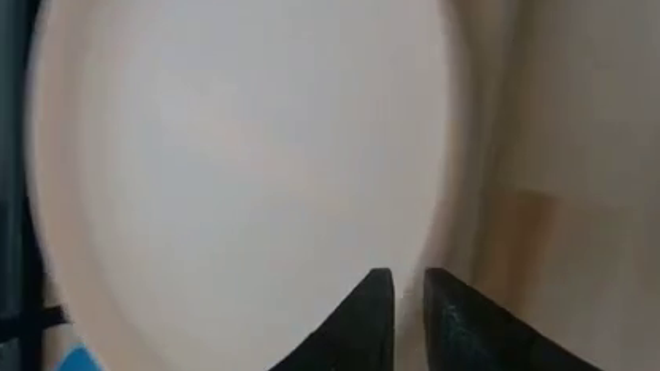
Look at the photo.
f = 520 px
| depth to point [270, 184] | 7 in |
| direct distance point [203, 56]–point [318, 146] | 2 in |
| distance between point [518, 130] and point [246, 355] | 5 in |
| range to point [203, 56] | 8 in |
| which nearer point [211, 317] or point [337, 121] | point [337, 121] |
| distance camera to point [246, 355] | 7 in |
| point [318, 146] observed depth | 7 in |
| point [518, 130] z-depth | 7 in |
